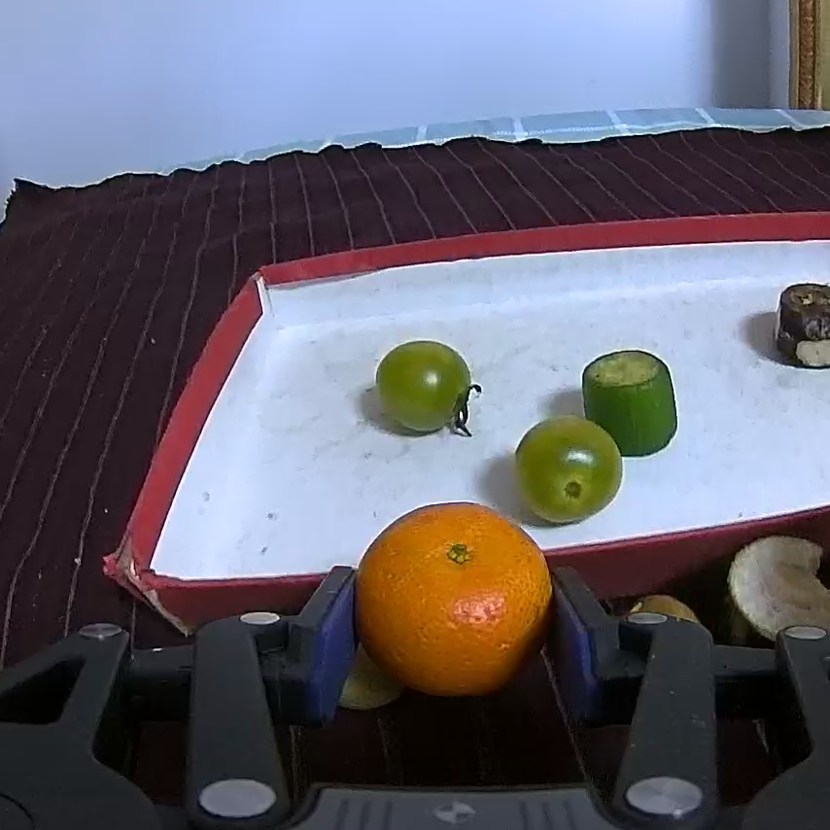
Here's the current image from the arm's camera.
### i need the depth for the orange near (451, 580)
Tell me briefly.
Along the camera's viewing axis, the orange near (451, 580) is 0.130 m out.

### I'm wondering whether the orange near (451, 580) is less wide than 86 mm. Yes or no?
Yes.

